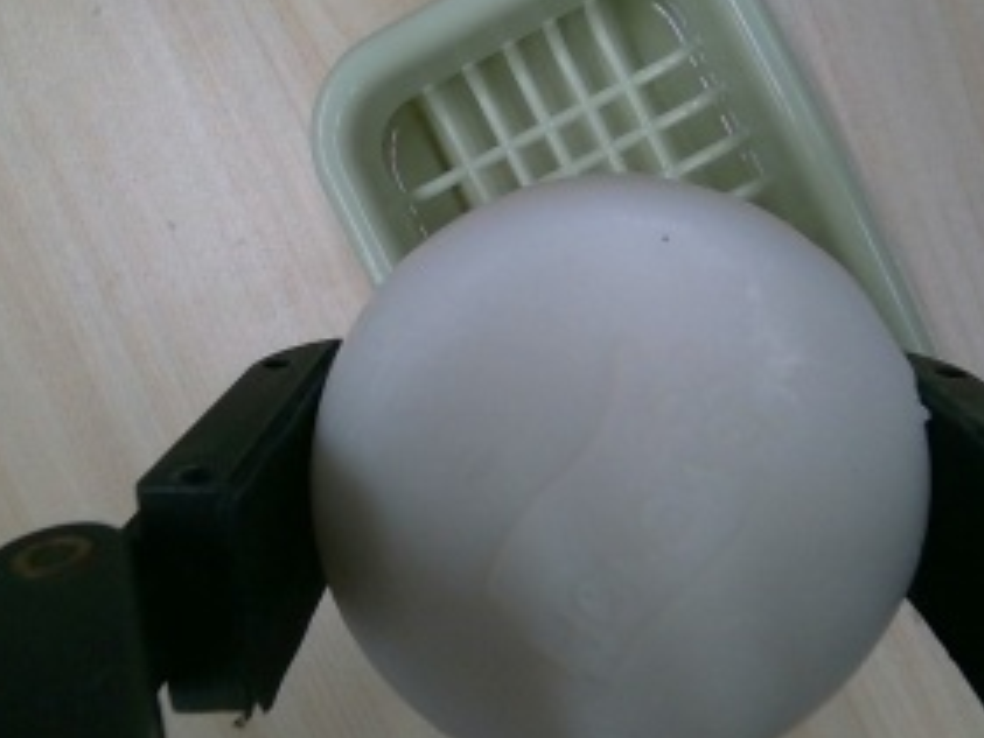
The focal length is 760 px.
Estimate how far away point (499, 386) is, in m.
0.071
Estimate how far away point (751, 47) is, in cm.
12.8
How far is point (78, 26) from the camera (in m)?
0.168
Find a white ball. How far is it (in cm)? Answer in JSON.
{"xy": [621, 445], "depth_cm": 6.9}
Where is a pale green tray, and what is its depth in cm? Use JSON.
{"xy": [600, 61], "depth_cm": 14.9}
